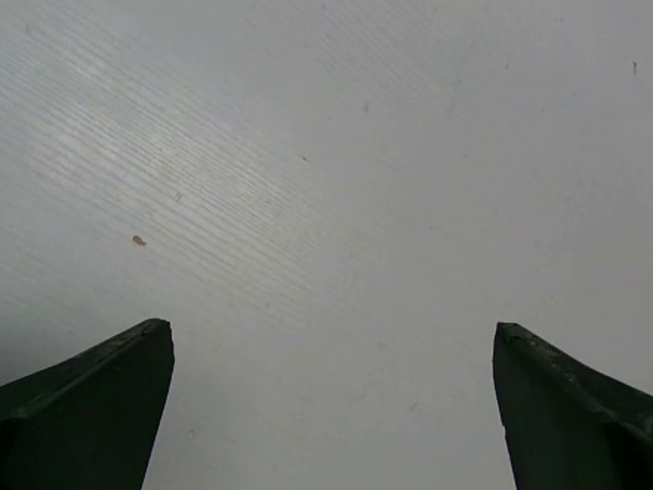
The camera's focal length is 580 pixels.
i need the depth for the spot at pixel (128, 461)
Report lengths in centimetres. Tell me briefly.
=> 12.0 cm from the camera.
Please tell me the depth of the spot at pixel (364, 30) as seen from the camera. Report lengths in centimetres. Answer in a sentence.
=> The camera is 34.8 cm from the spot at pixel (364, 30).
The spot at pixel (305, 395) is less than 20 cm from camera, true?
=> nope
Depth of the spot at pixel (28, 86) from the viewer, in centimetres? Answer in a sentence.
=> The depth is 26.9 cm.
For the spot at pixel (501, 356) and the spot at pixel (199, 369), whose distance to the camera is larger? Tell me briefly.
=> Farther: the spot at pixel (199, 369)
does the spot at pixel (224, 3) sit further than 10 cm away from the lens
=> yep
